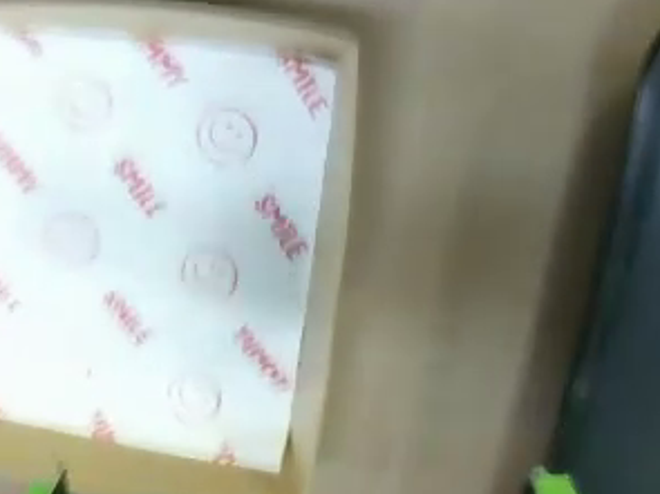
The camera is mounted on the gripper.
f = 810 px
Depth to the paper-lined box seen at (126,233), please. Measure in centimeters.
24.6 centimeters.
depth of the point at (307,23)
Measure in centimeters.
22.2 centimeters.
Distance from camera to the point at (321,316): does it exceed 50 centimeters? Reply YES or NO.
NO.
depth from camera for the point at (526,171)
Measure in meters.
0.230 meters.
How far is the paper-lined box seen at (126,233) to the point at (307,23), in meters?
0.085 meters.
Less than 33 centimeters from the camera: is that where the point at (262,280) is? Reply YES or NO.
YES.
